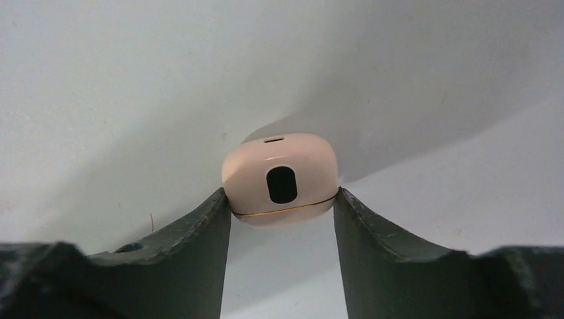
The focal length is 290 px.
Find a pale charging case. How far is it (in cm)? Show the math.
Pixel: (302, 159)
Edge pixels: (224, 190), (337, 170)
Span in pixels = sqrt((337 - 224)^2 + (190 - 170)^2) = 115 px
Physical span: about 5.2 cm
Depth = focal length * physical span / span in pixels = 290 * 5.2 / 115 = 13.1 cm
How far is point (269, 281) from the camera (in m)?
0.194
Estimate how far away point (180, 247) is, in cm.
7.3
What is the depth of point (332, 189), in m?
0.134
